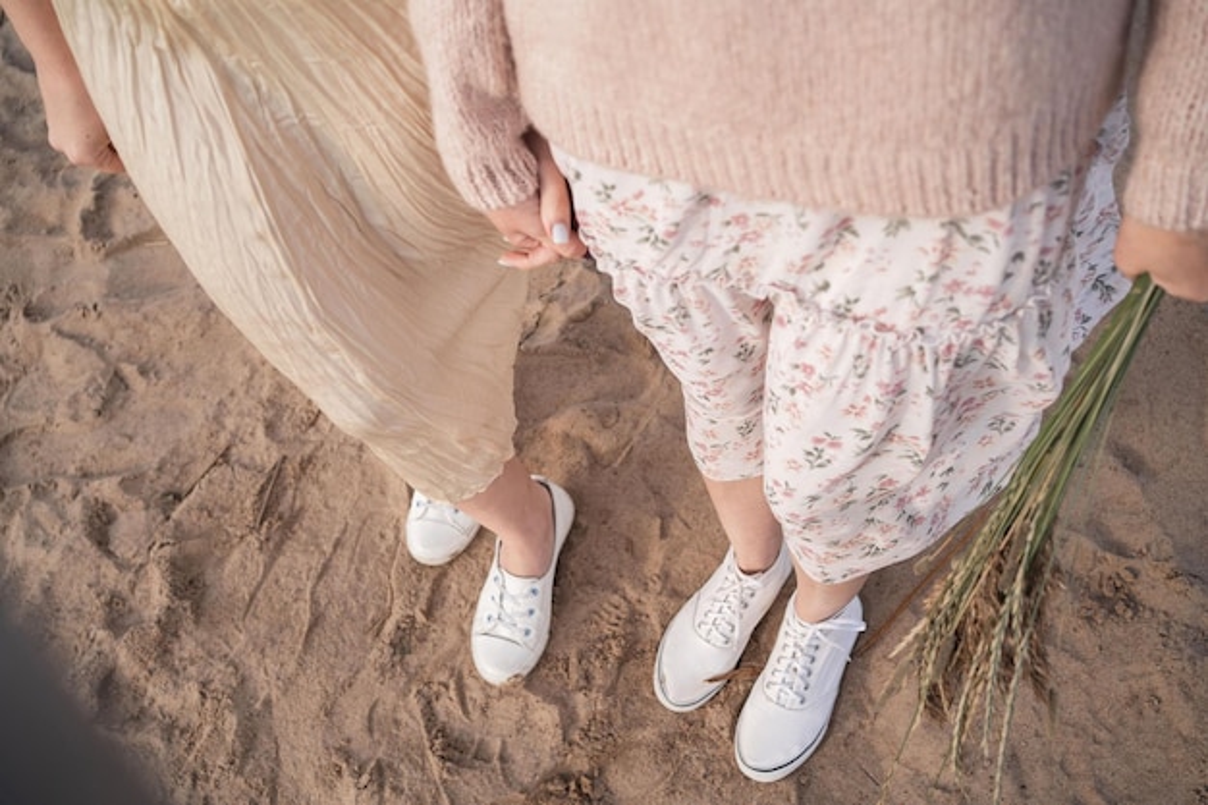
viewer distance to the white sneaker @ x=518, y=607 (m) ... 1.5
